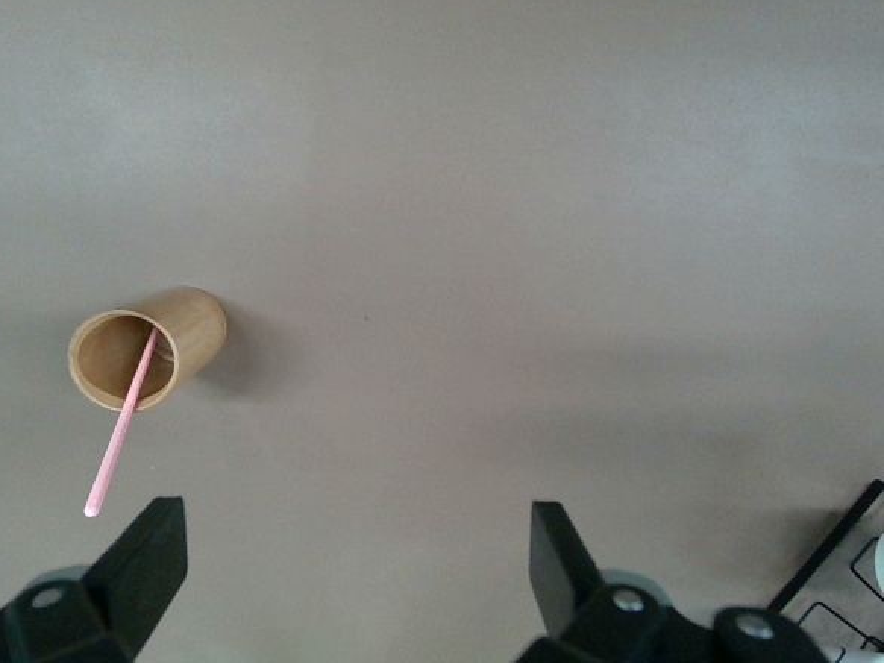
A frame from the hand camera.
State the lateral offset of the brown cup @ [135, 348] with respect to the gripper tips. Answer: 22.2 centimeters to the left
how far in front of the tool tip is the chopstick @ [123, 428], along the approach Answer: approximately 25.0 centimeters
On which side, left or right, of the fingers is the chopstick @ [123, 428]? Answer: left
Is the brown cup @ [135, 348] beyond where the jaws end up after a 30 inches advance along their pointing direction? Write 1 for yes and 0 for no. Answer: 0
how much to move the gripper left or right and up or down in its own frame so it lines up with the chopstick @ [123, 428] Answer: 18.7 centimeters to the left; 6.1 centimeters down
